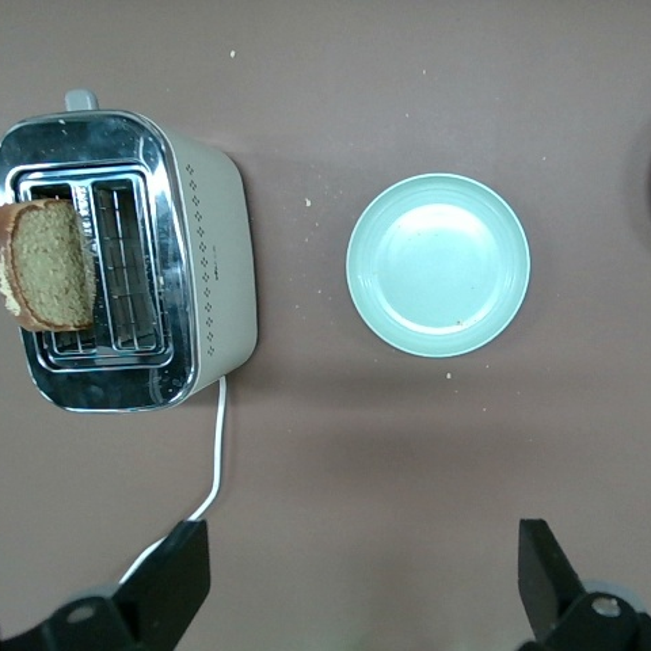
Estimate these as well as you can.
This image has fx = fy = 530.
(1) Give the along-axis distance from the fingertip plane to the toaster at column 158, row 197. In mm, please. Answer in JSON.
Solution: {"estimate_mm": 269}
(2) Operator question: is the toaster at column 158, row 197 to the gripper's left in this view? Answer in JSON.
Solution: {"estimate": true}
